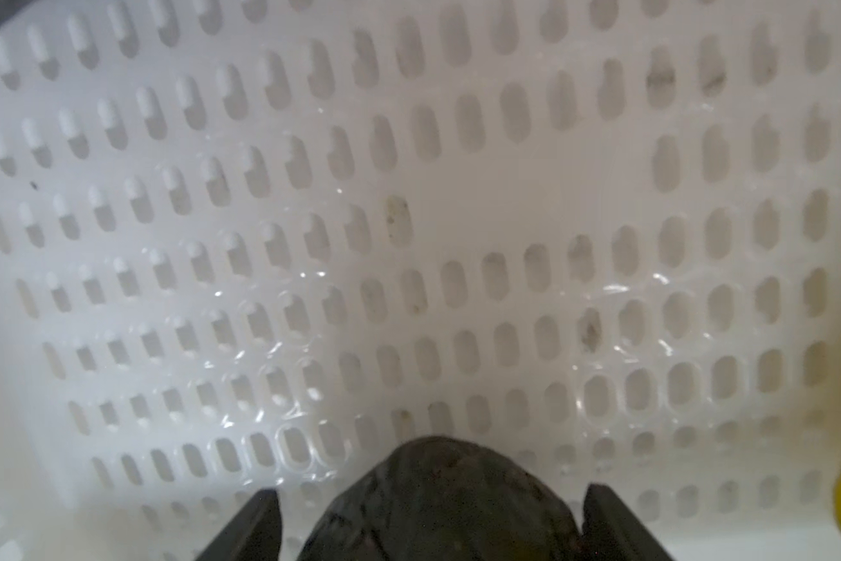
To keep away from the white perforated plastic basket @ column 538, row 174, should the gripper head left or head right? left
down or up in the image to keep the gripper away from the white perforated plastic basket @ column 538, row 174? down
